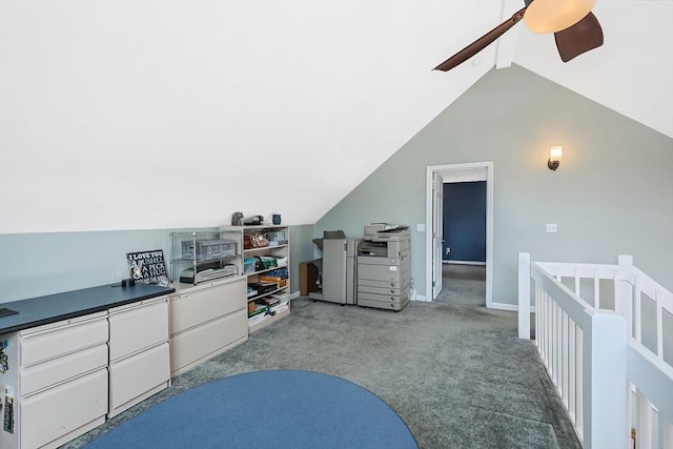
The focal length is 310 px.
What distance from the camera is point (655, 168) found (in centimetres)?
349

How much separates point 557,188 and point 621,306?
166cm

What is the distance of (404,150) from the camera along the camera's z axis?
470cm

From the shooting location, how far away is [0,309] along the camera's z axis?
1759 mm

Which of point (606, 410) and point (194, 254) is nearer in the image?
point (606, 410)

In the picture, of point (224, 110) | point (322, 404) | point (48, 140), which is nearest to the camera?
point (322, 404)

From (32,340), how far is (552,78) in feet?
17.6

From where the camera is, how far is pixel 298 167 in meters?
3.50

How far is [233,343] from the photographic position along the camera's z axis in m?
3.05

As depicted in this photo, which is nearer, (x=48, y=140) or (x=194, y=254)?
(x=48, y=140)

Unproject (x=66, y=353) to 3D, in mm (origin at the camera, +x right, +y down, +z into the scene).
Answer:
(-1535, 736, 1750)

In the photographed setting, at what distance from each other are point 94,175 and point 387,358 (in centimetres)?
267

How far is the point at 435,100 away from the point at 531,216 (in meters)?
1.96

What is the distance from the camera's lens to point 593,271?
275 centimetres

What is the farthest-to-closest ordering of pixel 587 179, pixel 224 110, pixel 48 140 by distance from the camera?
pixel 587 179, pixel 224 110, pixel 48 140

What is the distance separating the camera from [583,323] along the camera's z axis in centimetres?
135

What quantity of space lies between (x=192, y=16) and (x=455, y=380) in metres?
2.92

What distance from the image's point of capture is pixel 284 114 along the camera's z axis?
255 cm

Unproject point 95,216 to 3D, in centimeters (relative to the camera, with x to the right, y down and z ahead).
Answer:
(-177, -6, 226)

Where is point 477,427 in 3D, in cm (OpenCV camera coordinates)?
(86, 123, 187)

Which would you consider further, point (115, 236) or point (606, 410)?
point (115, 236)

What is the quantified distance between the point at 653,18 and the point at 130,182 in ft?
12.8

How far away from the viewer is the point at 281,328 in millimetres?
3523
